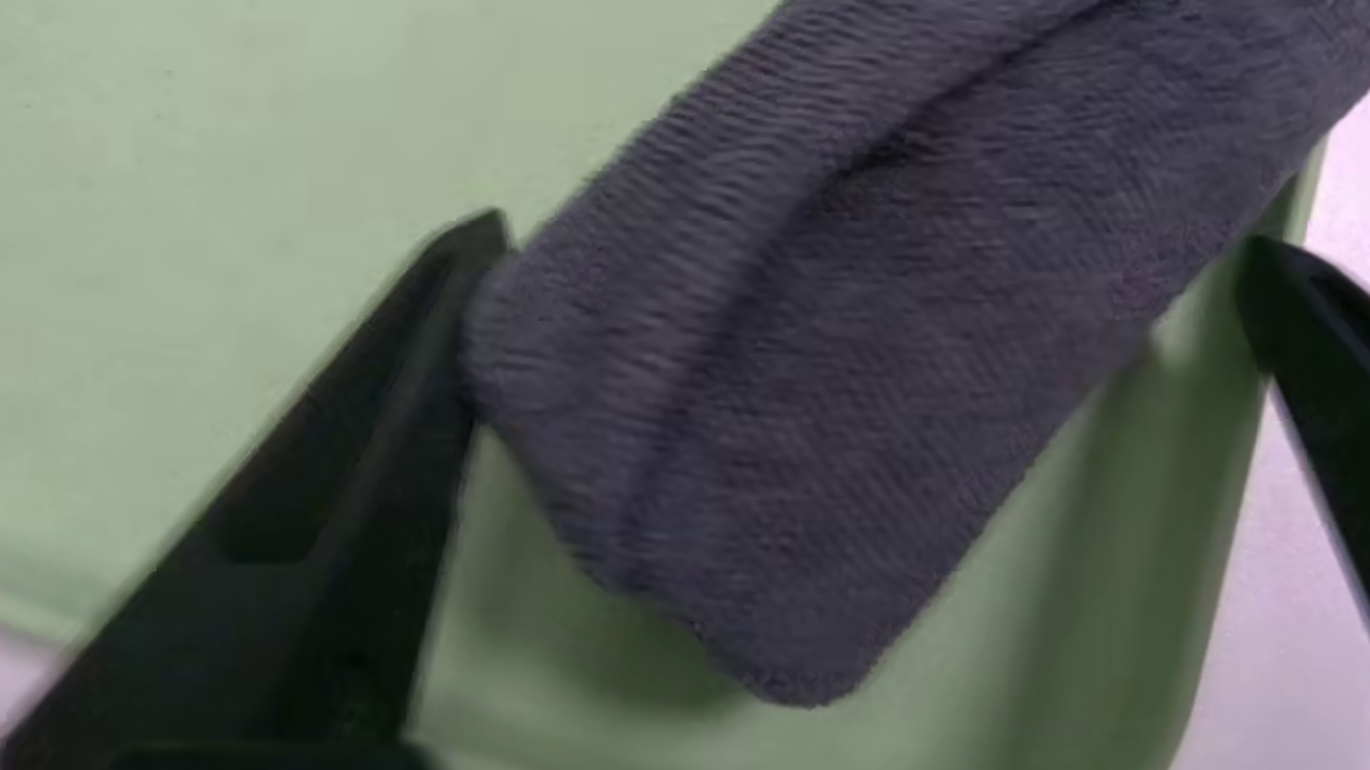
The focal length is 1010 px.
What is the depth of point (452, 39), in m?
0.14
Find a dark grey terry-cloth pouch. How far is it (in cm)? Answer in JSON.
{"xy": [796, 335], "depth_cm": 8.9}
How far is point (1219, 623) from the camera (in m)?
0.14
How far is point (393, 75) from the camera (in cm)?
14.0
